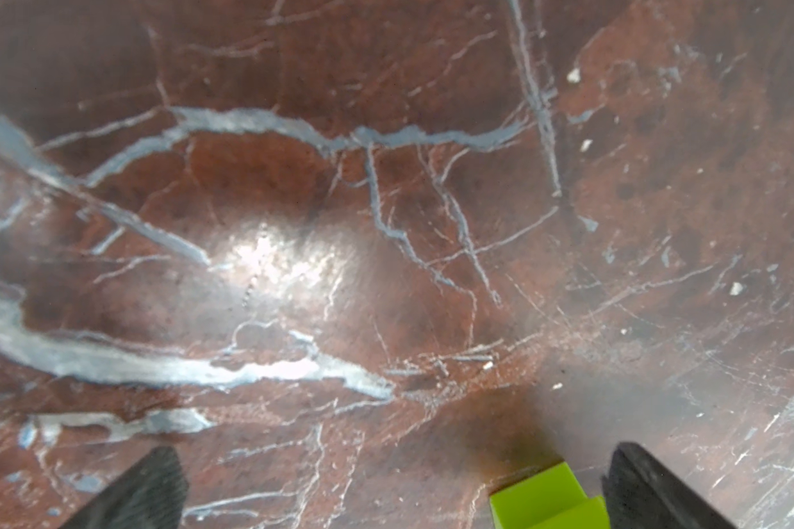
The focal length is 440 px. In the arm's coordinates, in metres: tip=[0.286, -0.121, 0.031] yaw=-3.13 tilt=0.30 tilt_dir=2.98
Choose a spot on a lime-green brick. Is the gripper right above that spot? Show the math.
Lime-green brick: at (553, 525)
Going straight down, the gripper lands at: (371, 389)
Offset right in the picture ≈ 0.058 m
Offset up in the picture ≈ -0.065 m
Picture right, in the arm's axes = (cos(yaw), sin(yaw)) = (cos(-3.13), sin(-3.13)) = (-1.000, -0.012)
Picture up, in the arm's axes = (-sin(yaw), cos(yaw)) = (0.012, -1.000)
Move = offset right · picture right + offset up · picture up = 0.058 · (-1.000, -0.012) + (-0.065) · (0.012, -1.000) = (-0.059, 0.064) m
Target = tip + move = (0.286, -0.121) + (-0.059, 0.064) = (0.227, -0.057) m
Distance to move = √((-0.059)² + 0.064²) = 0.087 m
Lined up (within 0.02 m)? 0.087 ≥ 0.02, so no
